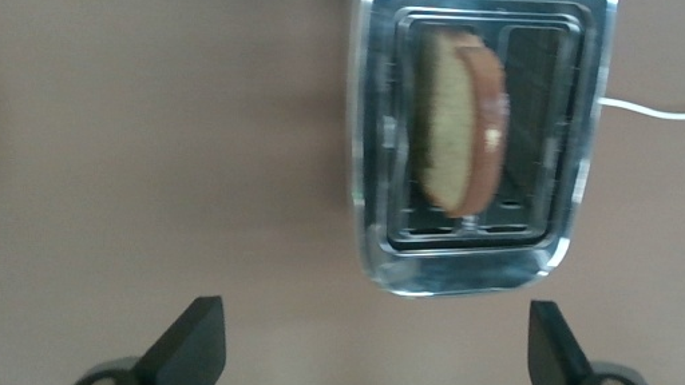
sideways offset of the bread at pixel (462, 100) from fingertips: Right by 0.036 metres
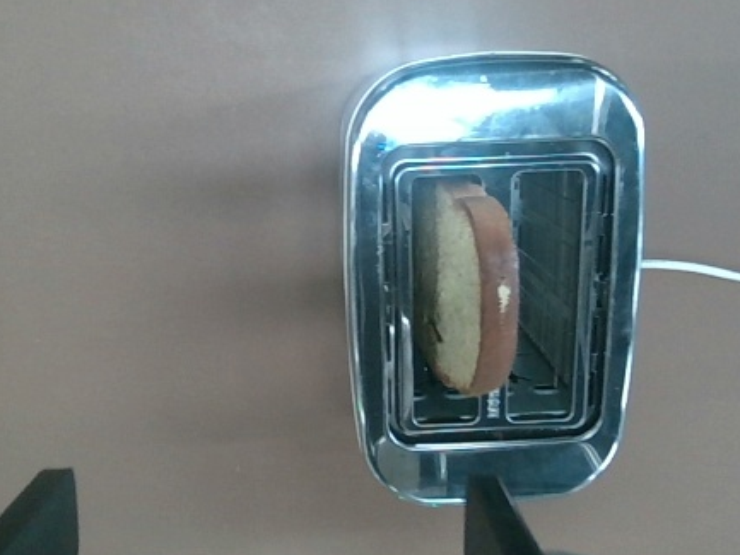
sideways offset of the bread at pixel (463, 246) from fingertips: Right by 0.079 metres
